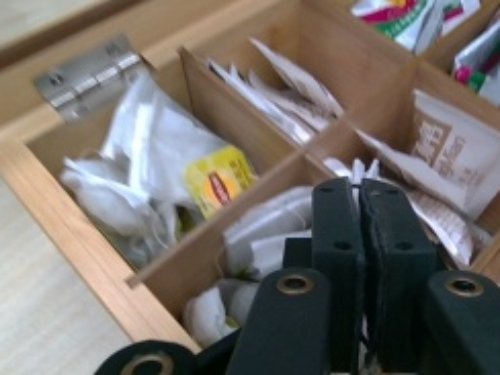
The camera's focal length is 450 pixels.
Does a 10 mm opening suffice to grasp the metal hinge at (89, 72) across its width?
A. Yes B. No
B. No
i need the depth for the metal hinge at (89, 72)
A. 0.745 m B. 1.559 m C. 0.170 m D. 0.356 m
C. 0.170 m
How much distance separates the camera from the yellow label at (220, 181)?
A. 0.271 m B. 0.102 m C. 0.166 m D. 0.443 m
C. 0.166 m
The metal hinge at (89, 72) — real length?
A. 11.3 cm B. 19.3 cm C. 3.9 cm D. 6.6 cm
C. 3.9 cm
